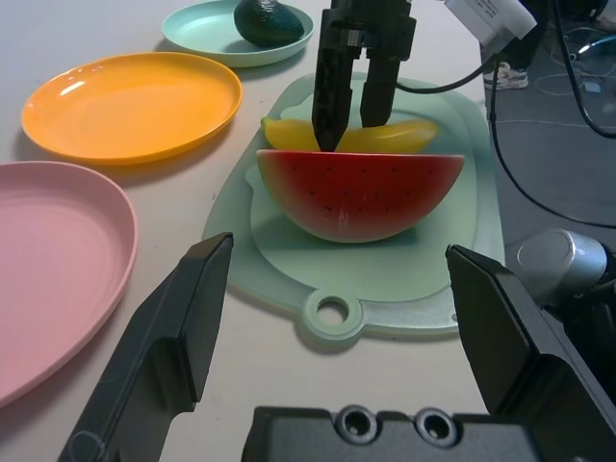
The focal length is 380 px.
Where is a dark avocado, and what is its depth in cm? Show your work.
Location: (266, 23)
Edges: (235, 23), (300, 23)
Apparent size = 300 - 235 = 65 px
True size ≈ 8.1 cm
Distance from the camera = focal length · true size / apparent size = 380 · 8.1 / 65 = 47.4 cm
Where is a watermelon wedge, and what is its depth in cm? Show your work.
Location: (343, 196)
Edges: (270, 194), (441, 200)
Apparent size = √((441 - 270)² + (200 - 194)²) = 171 px
True size ≈ 10.8 cm
Distance from the camera = focal length · true size / apparent size = 380 · 10.8 / 171 = 24.0 cm
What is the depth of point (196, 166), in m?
0.314
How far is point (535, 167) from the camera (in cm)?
149.9
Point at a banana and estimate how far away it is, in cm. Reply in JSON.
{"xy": [409, 137], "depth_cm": 31.9}
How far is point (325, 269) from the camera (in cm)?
23.9
